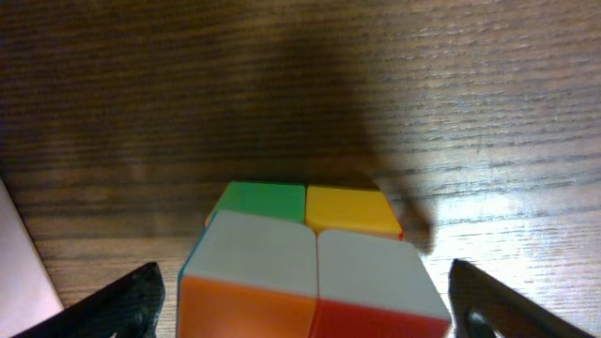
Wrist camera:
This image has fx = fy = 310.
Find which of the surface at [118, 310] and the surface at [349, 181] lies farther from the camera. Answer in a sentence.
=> The more distant is the surface at [349, 181].
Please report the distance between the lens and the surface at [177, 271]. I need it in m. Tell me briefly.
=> Somewhere near 0.115 metres.
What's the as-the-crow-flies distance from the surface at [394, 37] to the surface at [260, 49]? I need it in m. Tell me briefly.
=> 0.038 metres or so.
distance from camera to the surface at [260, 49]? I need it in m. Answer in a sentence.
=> Its depth is about 0.087 metres.
